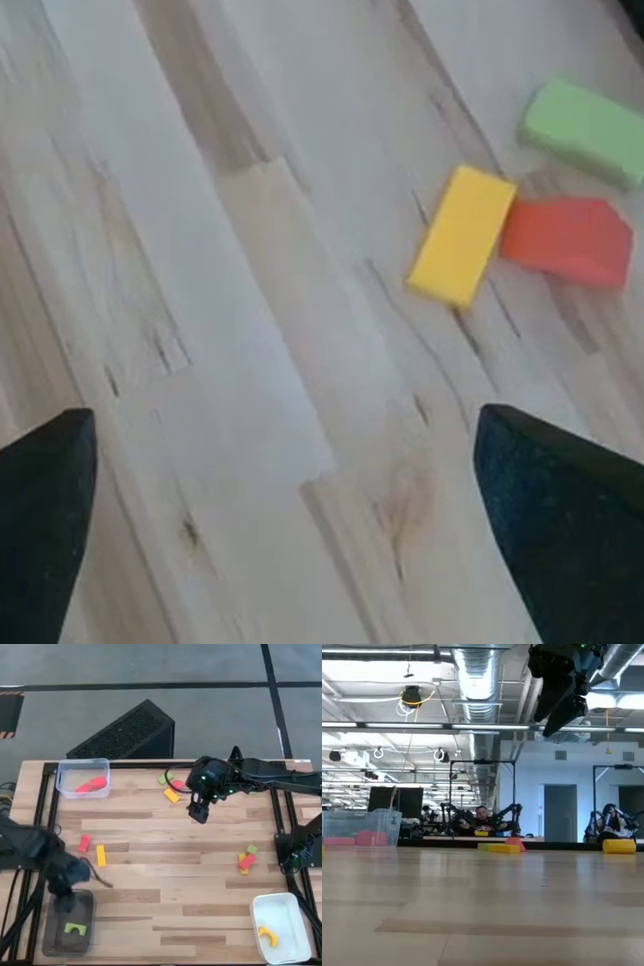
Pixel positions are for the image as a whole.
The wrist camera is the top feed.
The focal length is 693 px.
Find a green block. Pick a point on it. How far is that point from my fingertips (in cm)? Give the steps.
Where the fingertips would meet: pixel (289, 442), depth ≈ 10.9 cm
Green block: pixel (595, 130), depth ≈ 32.1 cm
Ahead = object depth − fingertip depth = 32.1 − 10.9 = 21.2 cm
Right of the fingertips ≈ 16.5 cm
Down from the fingertips ≈ -10.9 cm
Total distance = √(ahead² + right² + down²) = √(21.2² + 16.5² + (-10.9)²) = 29.0 cm
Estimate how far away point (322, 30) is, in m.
0.354
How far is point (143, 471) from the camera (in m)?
0.316
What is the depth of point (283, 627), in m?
0.301
